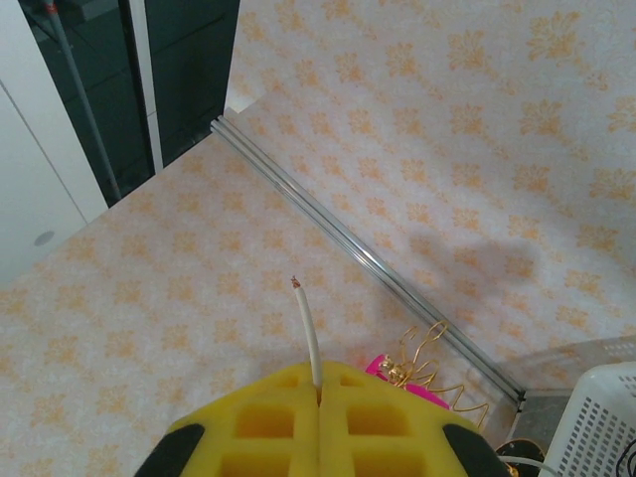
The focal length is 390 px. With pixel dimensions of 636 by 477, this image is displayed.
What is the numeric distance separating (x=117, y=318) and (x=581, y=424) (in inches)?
31.20

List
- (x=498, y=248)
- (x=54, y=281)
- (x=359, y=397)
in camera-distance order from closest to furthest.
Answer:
(x=359, y=397), (x=498, y=248), (x=54, y=281)

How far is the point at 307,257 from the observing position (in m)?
0.877

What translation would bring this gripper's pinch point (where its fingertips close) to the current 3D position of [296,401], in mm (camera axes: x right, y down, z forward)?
(-5, -5, -22)

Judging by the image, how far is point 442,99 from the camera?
53.9 cm

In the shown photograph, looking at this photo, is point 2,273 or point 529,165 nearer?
point 529,165

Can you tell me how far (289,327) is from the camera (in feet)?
2.658

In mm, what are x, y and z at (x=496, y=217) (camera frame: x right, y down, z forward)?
(279, -29, 620)

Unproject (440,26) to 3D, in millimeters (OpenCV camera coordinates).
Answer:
(146, -257, 474)

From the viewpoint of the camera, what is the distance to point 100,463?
634 millimetres

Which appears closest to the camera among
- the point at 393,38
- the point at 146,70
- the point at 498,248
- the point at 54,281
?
the point at 393,38

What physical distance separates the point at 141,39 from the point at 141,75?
0.242 metres

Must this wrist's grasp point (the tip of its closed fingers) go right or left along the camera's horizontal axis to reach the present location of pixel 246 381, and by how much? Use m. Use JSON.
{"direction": "left", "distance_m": 0.145}

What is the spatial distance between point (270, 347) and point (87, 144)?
2540mm

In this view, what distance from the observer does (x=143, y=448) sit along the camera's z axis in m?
0.659

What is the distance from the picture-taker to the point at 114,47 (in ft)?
8.651

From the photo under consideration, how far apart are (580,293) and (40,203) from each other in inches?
111.19

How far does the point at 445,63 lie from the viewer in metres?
0.501

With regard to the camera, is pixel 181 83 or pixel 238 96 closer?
pixel 238 96

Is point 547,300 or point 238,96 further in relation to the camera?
point 238,96

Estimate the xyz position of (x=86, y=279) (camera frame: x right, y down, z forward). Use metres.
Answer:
(-0.442, 0.084, 0.724)

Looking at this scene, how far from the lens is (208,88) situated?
3.918 meters

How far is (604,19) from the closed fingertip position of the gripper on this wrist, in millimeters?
464

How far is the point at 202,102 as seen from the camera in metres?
3.978

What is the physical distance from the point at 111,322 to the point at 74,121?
7.617 feet

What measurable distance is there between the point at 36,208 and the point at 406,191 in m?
2.577

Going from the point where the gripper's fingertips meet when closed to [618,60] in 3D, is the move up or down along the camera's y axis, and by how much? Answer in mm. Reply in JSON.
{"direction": "up", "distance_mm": 212}
